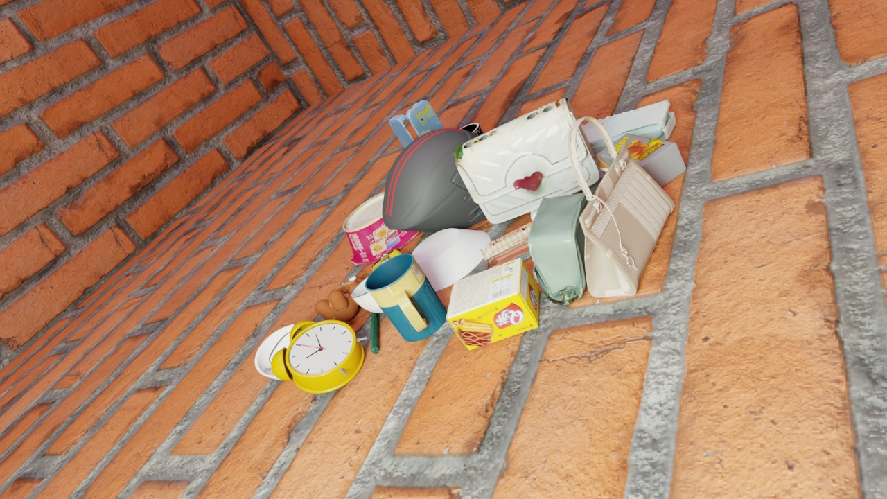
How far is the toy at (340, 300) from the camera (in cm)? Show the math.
Opposite edges: (317, 312), (364, 277)
Physical size ≈ 10.3 cm
Size in the image = √((364 − 317)² + (312 − 277)²) = 59 px
Focal length ≈ 640 px
Depth = focal length × physical size / size in the image = 640 × 10.3 / 59 = 111.7 cm
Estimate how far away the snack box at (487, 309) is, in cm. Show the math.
Opposite edges: (447, 321), (539, 286)
Physical size ≈ 13.0 cm
Size in the image = √((539 − 447)² + (321 − 286)²) = 98 px
Depth = focal length × physical size / size in the image = 640 × 13.0 / 98 = 84.9 cm
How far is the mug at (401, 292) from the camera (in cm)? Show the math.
Opposite edges: (382, 261), (430, 335)
Physical size ≈ 12.7 cm
Size in the image = √((430 − 382)² + (335 − 261)²) = 88 px
Depth = focal length × physical size / size in the image = 640 × 12.7 / 88 = 92.4 cm
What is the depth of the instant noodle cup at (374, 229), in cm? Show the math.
Opposite edges: (383, 192), (354, 264)
Physical size ≈ 15.7 cm
Size in the image = √((383 − 354)² + (264 − 192)²) = 78 px
Depth = focal length × physical size / size in the image = 640 × 15.7 / 78 = 128.8 cm
